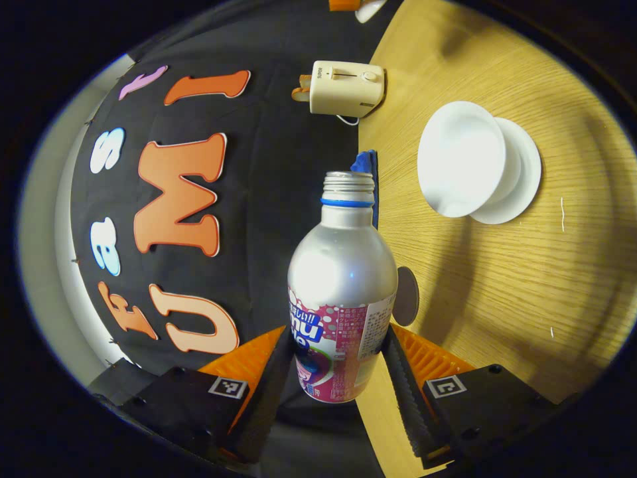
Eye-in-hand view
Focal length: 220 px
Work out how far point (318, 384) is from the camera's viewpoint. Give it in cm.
Around 11.3 cm.
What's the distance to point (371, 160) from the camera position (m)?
Its depth is about 0.422 m.
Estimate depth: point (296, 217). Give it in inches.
That's 22.3 in.
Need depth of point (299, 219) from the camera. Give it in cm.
Somewhere near 56.8 cm.
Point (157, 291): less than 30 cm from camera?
no
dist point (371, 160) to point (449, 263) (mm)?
My estimate is 327 mm.
